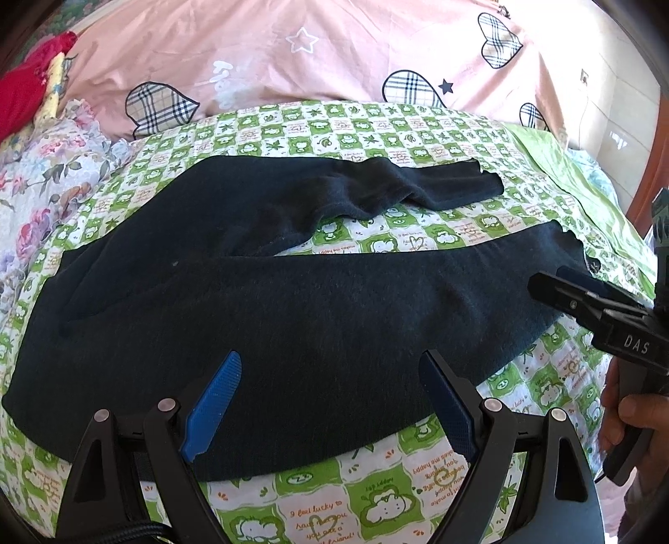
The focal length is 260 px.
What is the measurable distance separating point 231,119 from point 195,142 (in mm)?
83

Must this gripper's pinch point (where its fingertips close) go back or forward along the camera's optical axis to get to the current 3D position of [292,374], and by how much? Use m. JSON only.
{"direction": "forward", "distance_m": 0.023}

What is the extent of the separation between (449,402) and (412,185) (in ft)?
0.812

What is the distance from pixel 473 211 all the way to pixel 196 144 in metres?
0.439

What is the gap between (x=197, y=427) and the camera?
6.5cm

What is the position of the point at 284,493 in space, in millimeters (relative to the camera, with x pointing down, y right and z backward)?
(121, -25, -108)

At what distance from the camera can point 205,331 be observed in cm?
16.5

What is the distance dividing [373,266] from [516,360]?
0.151 meters

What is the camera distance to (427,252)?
229 mm

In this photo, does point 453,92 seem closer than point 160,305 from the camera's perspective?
No

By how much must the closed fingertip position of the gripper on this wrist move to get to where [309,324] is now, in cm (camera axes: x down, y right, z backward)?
(-0.5, -1.3, -4.5)

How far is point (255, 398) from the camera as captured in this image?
0.467 feet

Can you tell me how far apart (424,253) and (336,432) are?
17.1 cm

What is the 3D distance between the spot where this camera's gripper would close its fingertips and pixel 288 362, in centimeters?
4.2

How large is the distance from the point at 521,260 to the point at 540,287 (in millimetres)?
122

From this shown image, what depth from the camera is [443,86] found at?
1.465ft

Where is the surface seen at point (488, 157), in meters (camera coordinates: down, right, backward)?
(-0.244, 0.315, -0.393)

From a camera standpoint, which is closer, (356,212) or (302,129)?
(356,212)

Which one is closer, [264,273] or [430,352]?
[430,352]

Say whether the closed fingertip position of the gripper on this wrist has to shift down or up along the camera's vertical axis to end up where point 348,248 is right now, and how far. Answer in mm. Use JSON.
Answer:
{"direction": "up", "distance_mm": 65}

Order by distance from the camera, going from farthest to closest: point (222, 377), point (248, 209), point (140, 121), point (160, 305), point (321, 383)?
point (140, 121)
point (248, 209)
point (160, 305)
point (321, 383)
point (222, 377)

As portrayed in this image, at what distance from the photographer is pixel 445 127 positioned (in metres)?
0.427

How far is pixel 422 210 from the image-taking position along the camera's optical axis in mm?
292

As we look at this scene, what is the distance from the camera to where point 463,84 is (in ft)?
1.452

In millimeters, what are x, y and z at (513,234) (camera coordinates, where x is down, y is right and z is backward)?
(-54, 216, -242)

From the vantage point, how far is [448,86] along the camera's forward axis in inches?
17.61

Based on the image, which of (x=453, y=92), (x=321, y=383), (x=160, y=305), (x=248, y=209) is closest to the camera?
(x=321, y=383)
